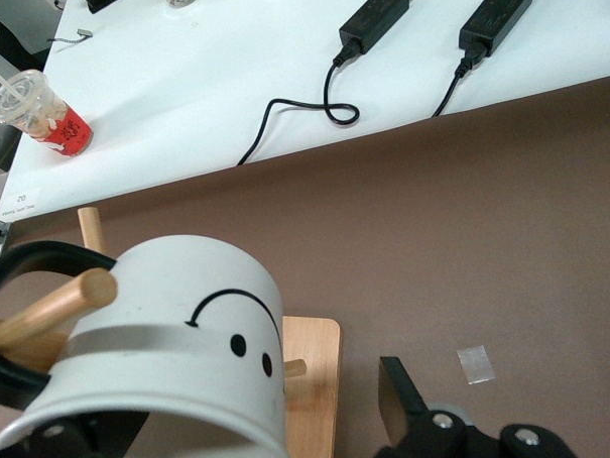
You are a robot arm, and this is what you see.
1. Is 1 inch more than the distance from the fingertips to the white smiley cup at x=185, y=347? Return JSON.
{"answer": false}
